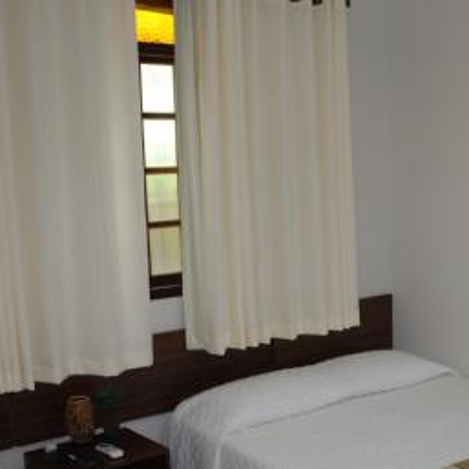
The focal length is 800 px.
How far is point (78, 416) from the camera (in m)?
2.81
